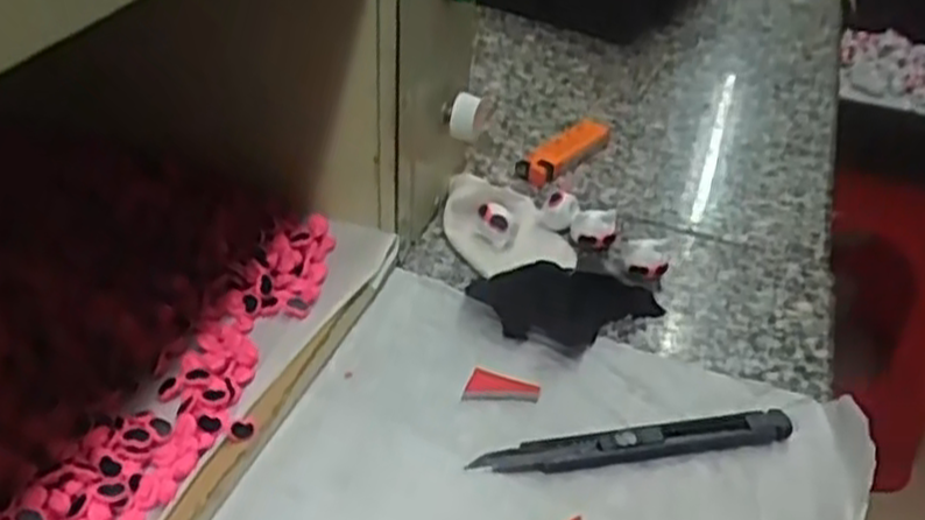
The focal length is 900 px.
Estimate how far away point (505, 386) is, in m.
0.416
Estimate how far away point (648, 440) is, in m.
0.396
